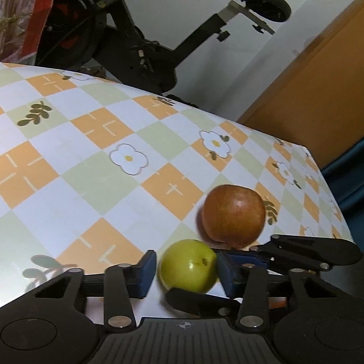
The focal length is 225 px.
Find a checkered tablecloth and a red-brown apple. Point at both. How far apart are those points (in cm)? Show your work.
Checkered tablecloth: at (70, 167), depth ≈ 18.1 cm
Red-brown apple: at (233, 217), depth ≈ 18.9 cm
Offset across the image ≈ 15.1 cm
Depth offset = 18.9 - 18.1 = 0.8 cm
Straight-line distance = √(offset across the image² + depth offset²) = √(15.1² + 0.8²) = 15.1 cm
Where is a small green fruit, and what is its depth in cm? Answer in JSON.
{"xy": [188, 265], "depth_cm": 14.9}
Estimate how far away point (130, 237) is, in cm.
18.0
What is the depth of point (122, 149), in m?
0.23
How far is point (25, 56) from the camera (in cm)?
57.4
